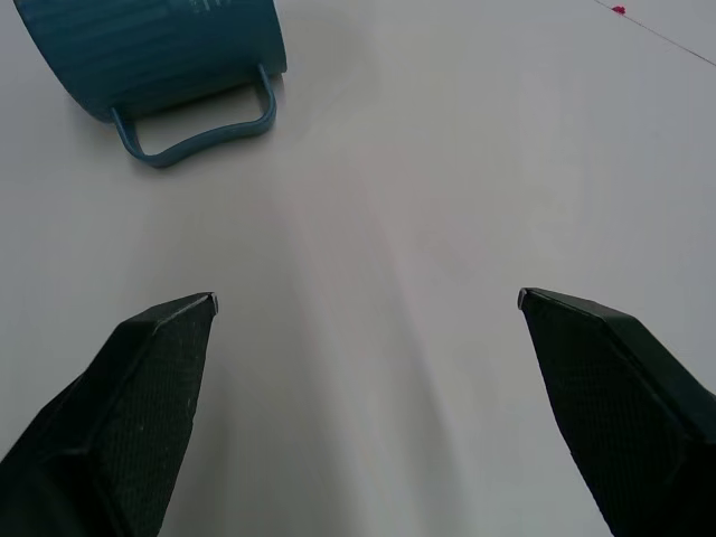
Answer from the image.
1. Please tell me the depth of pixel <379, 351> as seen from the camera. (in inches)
I'd say 6.9 inches.
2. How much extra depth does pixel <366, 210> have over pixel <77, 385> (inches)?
It's 5.7 inches deeper.
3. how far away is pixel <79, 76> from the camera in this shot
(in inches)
Around 7.3 inches.
